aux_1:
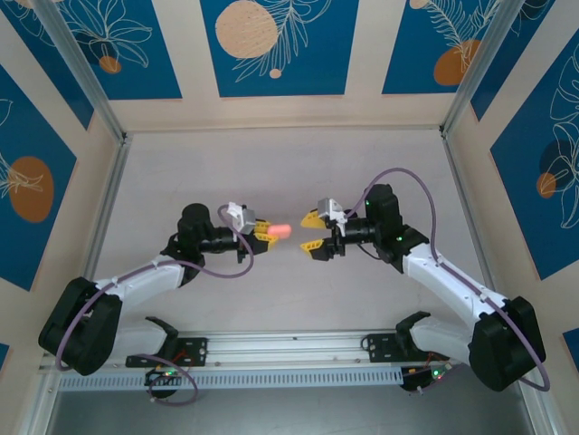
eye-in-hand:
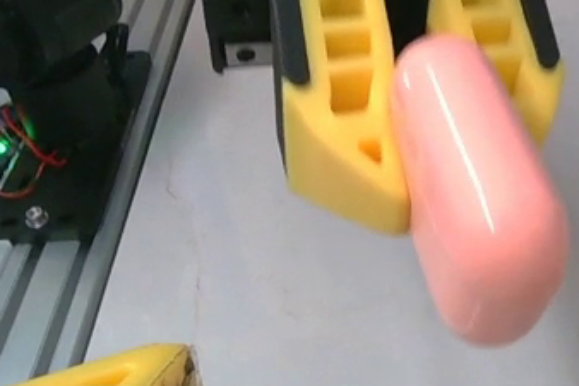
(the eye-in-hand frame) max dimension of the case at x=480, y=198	60 millimetres
